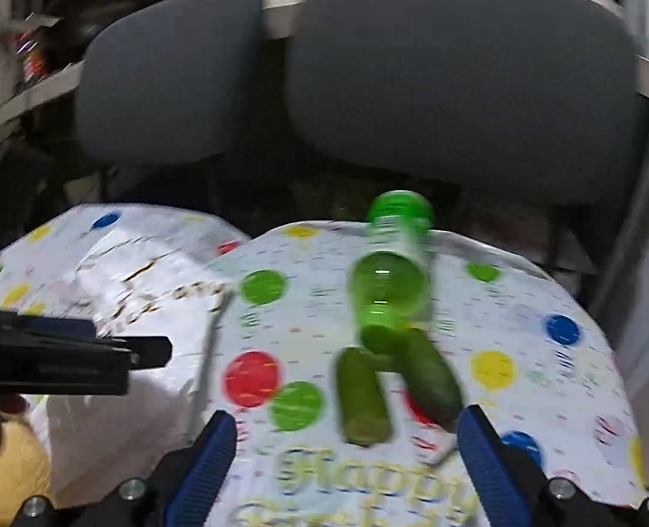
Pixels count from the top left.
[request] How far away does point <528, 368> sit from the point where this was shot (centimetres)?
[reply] 24.1 centimetres
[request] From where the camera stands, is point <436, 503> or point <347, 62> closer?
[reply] point <436, 503>
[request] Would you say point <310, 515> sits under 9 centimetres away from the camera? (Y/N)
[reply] N
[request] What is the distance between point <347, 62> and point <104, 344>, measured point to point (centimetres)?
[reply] 36.8 centimetres
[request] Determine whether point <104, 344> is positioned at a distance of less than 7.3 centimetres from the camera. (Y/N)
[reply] N
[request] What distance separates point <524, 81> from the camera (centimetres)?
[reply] 30.6 centimetres
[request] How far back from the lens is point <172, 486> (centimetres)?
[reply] 6.9 centimetres
